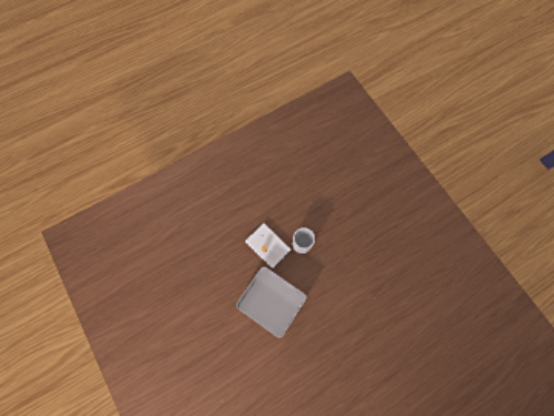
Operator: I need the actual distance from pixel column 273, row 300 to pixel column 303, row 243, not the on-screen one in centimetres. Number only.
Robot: 17.3
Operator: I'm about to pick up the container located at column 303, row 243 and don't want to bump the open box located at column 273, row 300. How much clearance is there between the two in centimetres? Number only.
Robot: 8.9
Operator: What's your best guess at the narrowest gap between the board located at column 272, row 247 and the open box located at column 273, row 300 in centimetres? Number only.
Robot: 1.4
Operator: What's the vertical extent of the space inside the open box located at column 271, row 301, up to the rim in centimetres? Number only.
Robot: 6.5
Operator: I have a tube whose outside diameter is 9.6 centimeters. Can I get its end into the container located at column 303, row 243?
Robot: nope
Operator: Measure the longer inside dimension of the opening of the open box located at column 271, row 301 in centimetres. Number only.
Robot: 13.4
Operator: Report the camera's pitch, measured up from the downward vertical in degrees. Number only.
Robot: 17
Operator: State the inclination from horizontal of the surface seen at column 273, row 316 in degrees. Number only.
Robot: 0
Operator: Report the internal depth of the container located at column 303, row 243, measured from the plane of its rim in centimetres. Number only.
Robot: 6.6
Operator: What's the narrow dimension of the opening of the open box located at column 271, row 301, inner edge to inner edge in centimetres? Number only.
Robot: 11.9
